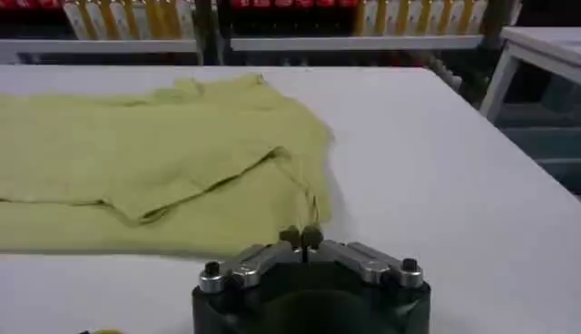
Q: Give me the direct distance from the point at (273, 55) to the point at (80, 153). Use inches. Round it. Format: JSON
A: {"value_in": 41}
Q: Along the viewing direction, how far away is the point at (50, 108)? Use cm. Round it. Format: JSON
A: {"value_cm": 43}
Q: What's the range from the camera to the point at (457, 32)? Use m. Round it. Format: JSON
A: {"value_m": 1.05}
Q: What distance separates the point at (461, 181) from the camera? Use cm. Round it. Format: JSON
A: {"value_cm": 31}
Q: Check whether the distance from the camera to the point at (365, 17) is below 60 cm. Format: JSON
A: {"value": false}
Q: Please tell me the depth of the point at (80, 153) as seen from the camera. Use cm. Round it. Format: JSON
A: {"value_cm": 34}
